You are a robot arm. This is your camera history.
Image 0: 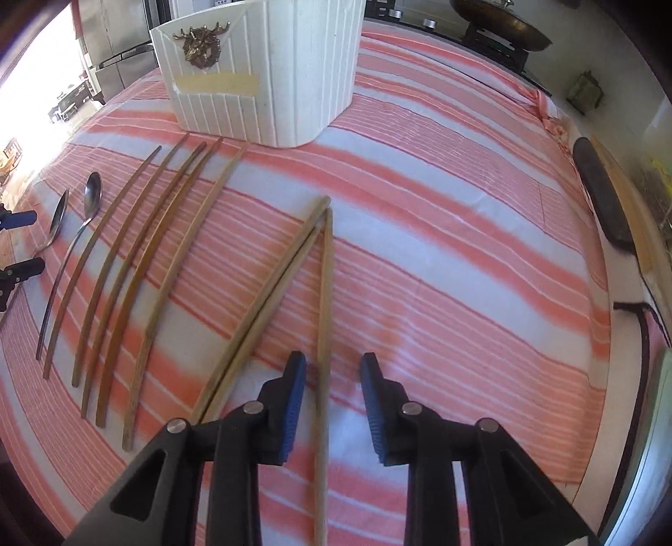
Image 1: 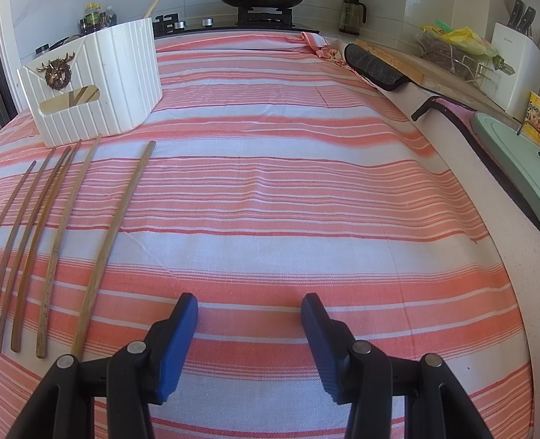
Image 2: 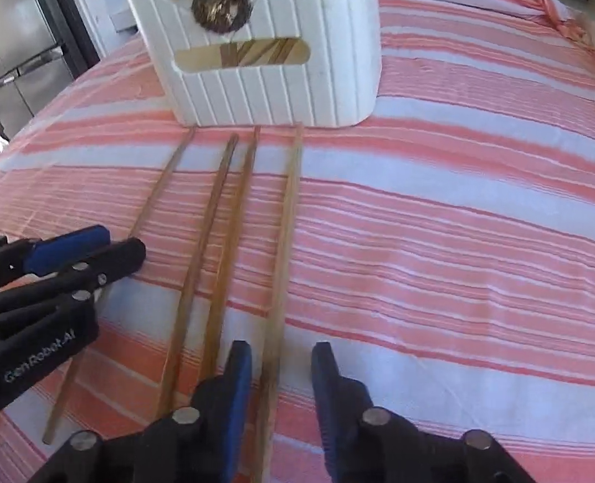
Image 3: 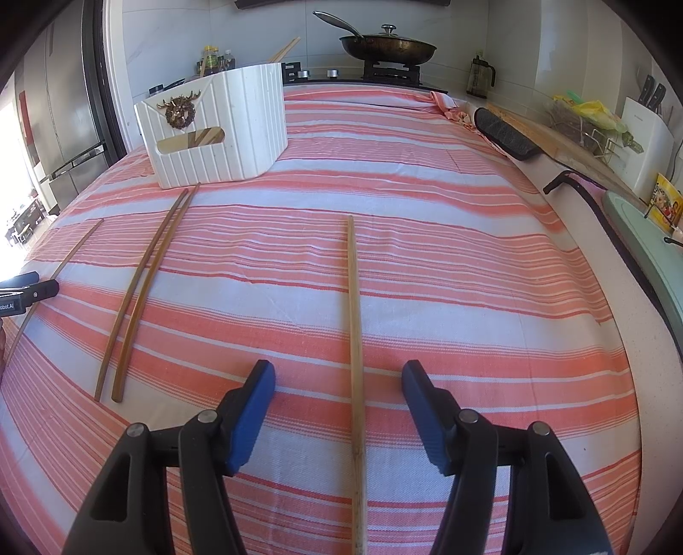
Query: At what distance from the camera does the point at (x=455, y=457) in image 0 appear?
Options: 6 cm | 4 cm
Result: 6 cm
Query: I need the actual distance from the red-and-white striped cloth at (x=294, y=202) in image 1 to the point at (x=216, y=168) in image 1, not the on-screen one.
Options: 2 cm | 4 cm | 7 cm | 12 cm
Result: 7 cm
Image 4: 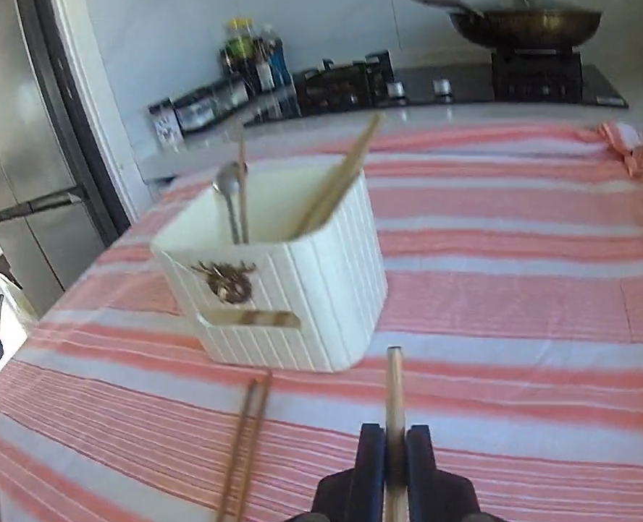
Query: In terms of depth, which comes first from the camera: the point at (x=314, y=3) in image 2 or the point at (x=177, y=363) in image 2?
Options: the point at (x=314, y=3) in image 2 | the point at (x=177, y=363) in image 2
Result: the point at (x=177, y=363) in image 2
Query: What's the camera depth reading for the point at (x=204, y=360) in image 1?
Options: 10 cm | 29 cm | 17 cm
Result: 10 cm
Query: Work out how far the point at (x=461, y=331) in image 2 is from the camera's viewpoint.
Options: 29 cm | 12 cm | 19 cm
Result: 12 cm
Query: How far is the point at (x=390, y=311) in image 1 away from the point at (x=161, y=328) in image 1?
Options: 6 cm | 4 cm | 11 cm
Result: 11 cm
